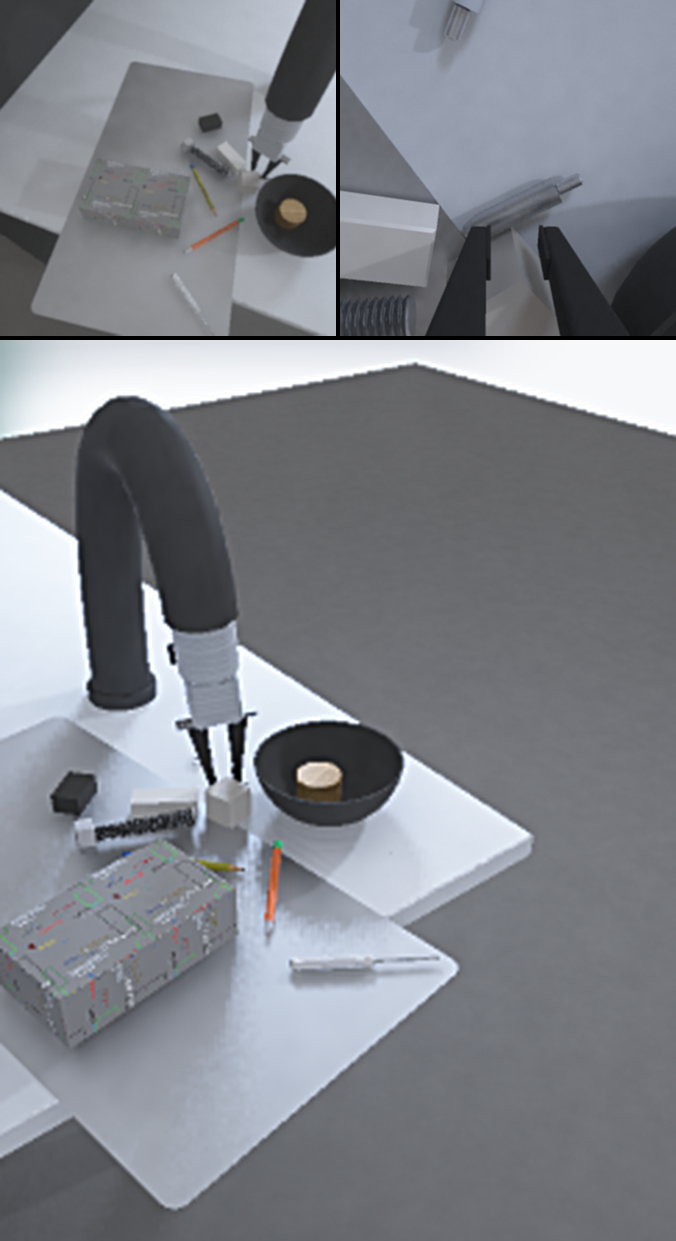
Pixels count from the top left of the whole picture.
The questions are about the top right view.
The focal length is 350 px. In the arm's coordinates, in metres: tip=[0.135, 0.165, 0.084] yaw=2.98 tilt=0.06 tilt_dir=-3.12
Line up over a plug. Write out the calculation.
Plug: pixel (524, 204)
Going straight down, the gripper lands at: (511, 224)
Error right in the image ≈ 0.004 m
Error up in the image ≈ 0.009 m
Image right, in the arm's axes = (cos(yaw), sin(yaw)) = (cos(2.98), sin(2.98)) = (-0.987, 0.161)
Image up, in the arm's axes = (-sin(yaw), cos(yaw)) = (-0.161, -0.987)
Move = error right × image right + error up × image up = 0.004 × (-0.987, 0.161) + 0.009 × (-0.161, -0.987) = (-0.005, -0.008) m
Target = tip + move = (0.135, 0.165) + (-0.005, -0.008) = (0.130, 0.157) m
Distance to move = √((-0.005)² + (-0.008)²) = 0.009 m
Lined up already (within 0.02 m)? 0.009 < 0.02, so yes
